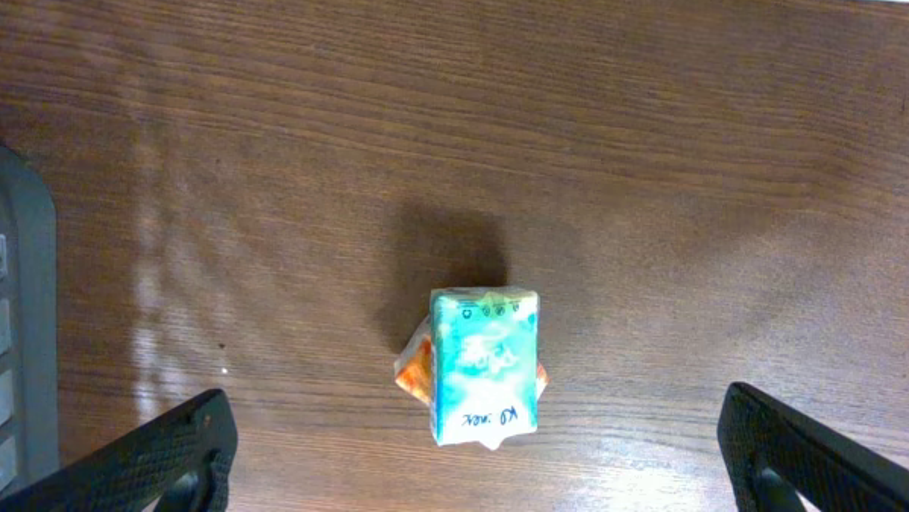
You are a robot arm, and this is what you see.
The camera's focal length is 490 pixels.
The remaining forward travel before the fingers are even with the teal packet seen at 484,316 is 5 inches.
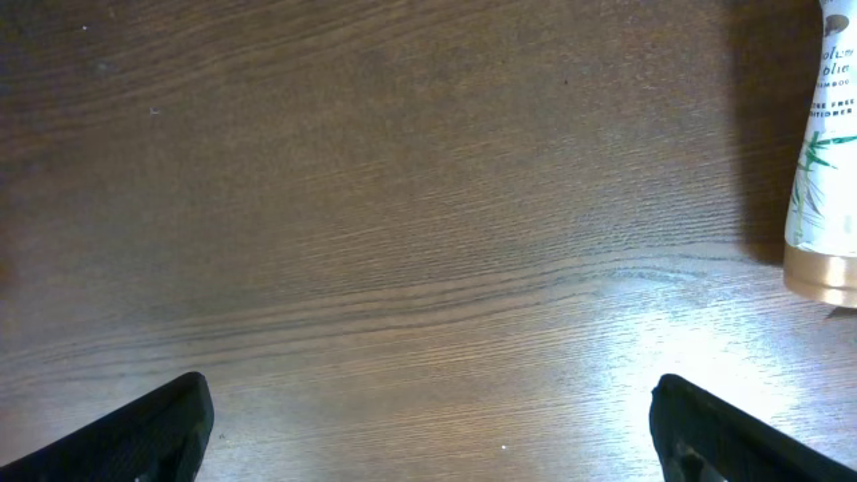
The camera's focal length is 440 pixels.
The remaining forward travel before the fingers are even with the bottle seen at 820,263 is 5 inches.
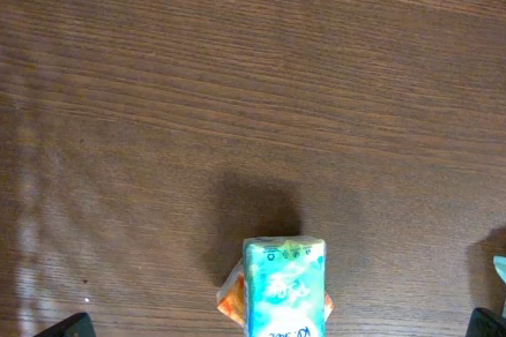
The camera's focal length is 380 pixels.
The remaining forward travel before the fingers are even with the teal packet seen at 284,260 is 5 inches.
